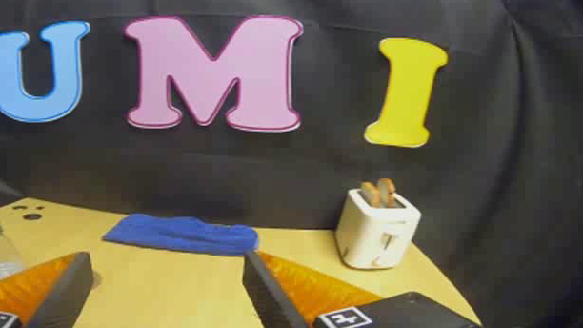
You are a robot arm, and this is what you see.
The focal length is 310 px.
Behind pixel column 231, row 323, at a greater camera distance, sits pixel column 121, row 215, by 30.6 cm.
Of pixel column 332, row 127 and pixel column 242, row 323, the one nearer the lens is pixel column 242, row 323.
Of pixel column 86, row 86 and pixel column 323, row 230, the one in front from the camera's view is pixel column 86, row 86.
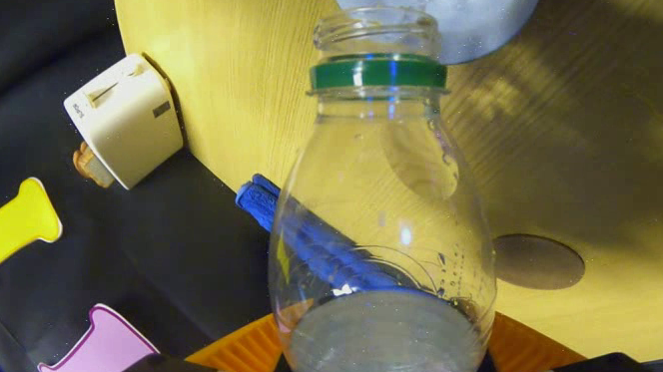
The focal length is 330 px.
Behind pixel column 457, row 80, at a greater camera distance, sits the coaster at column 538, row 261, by 6.6 cm.
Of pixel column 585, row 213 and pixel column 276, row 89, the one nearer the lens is pixel column 585, row 213.
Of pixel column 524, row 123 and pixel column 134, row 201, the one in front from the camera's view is pixel column 524, row 123.
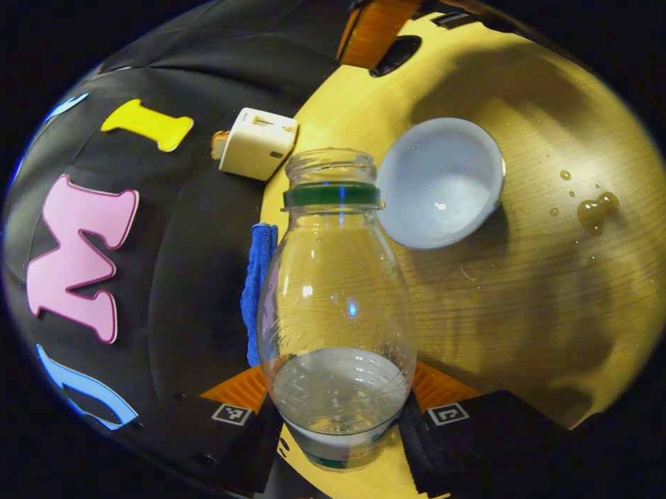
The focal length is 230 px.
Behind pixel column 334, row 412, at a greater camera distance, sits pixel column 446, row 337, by 6.3 cm.
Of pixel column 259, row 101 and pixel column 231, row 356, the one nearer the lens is pixel column 231, row 356.
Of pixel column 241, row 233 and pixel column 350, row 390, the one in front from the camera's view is pixel column 350, row 390.
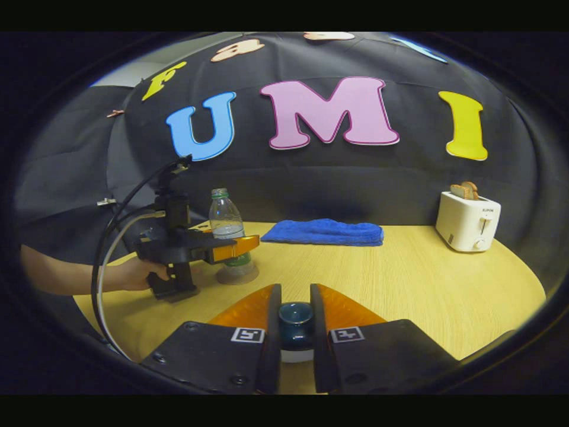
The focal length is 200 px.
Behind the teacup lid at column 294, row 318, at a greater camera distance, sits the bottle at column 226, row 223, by 24.2 cm.
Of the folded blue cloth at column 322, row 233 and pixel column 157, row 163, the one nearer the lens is the folded blue cloth at column 322, row 233.
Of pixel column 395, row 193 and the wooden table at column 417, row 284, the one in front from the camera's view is the wooden table at column 417, row 284.
